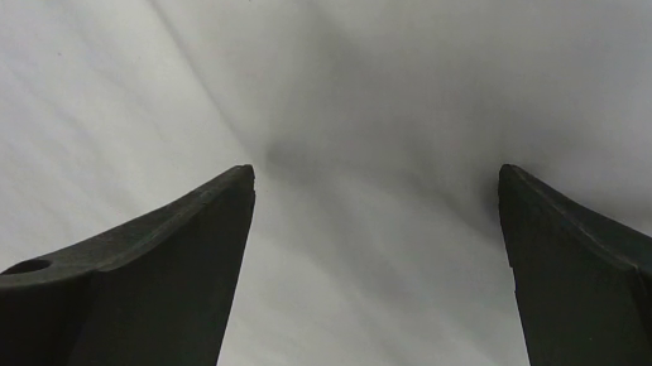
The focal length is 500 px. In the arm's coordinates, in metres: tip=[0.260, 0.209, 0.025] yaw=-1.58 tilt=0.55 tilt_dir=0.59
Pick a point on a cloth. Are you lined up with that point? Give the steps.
Cloth: pixel (377, 5)
Spot straight below the gripper: (388, 158)
Error right in the picture ≈ -0.003 m
Error up in the picture ≈ 0.049 m
Picture right, in the arm's axes = (cos(yaw), sin(yaw)) = (cos(-1.58), sin(-1.58)) = (-0.009, -1.000)
Picture up, in the arm's axes = (-sin(yaw), cos(yaw)) = (1.000, -0.009)
Move = error right × picture right + error up × picture up = -0.003 × (-0.009, -1.000) + 0.049 × (1.000, -0.009) = (0.049, 0.003) m
New position = tip + move = (0.260, 0.209) + (0.049, 0.003) = (0.309, 0.212) m
Length of the move = √(0.049² + 0.003²) = 0.049 m
Lined up (within 0.02 m)? 0.049 ≥ 0.02, so no
